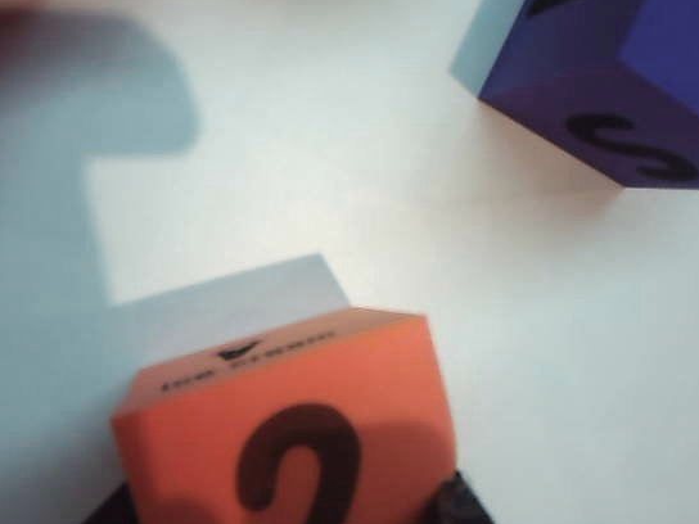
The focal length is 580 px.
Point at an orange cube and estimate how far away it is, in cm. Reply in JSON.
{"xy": [301, 434], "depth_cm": 8.7}
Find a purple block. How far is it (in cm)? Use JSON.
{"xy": [628, 61], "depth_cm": 9.5}
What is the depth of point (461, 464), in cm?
15.2
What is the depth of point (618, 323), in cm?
16.0
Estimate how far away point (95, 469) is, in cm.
12.9
